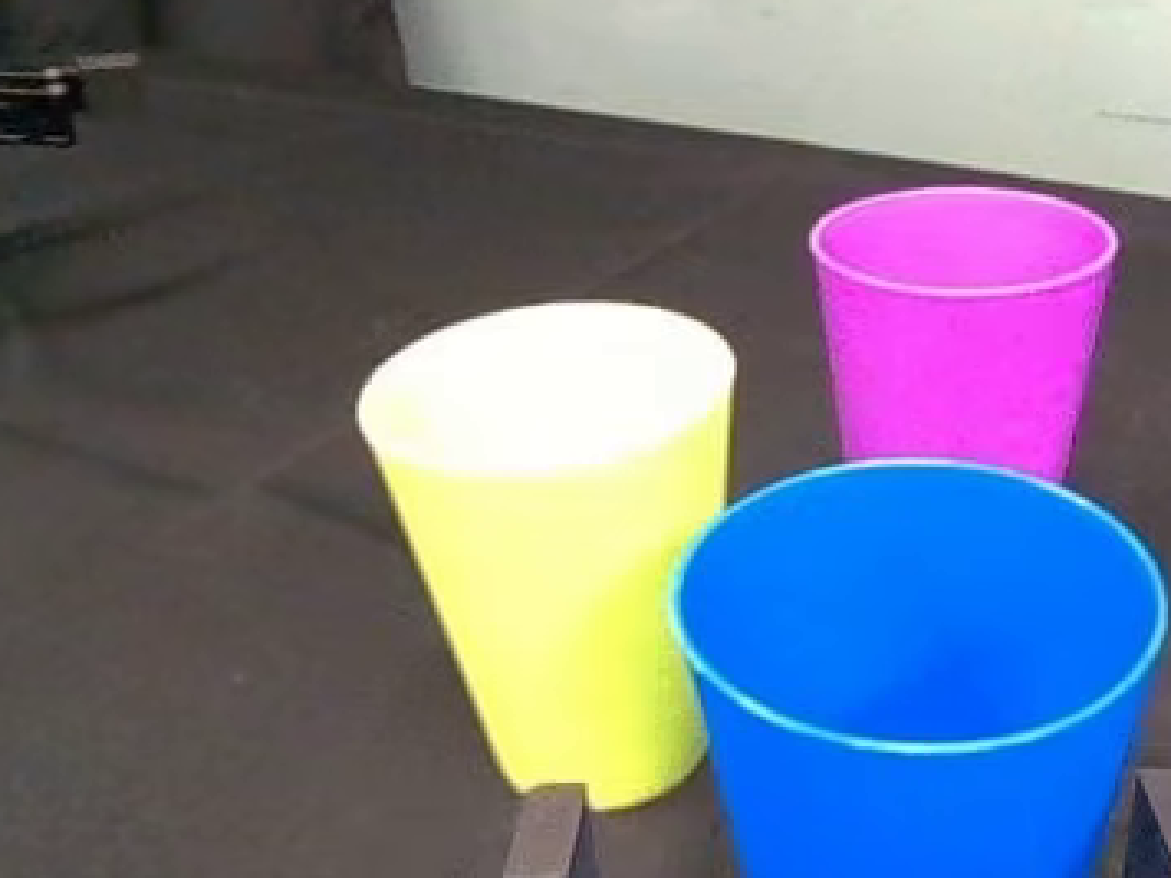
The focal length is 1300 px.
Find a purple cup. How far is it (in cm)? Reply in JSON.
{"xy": [958, 360], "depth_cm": 24.8}
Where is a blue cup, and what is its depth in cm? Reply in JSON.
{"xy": [922, 639], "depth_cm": 21.2}
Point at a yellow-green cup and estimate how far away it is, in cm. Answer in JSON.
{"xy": [550, 435], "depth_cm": 24.9}
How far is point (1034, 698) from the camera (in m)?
0.205
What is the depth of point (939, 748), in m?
0.142
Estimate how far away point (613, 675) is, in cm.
22.6
